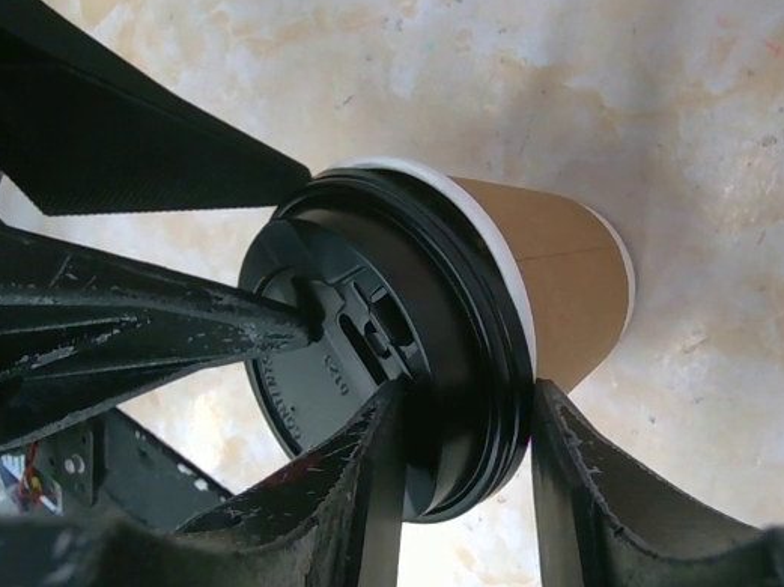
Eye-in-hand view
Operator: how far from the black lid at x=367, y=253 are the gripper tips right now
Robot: 0.040 m
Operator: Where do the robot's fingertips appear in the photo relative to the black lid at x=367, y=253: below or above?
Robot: below
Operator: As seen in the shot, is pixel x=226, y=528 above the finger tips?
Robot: no
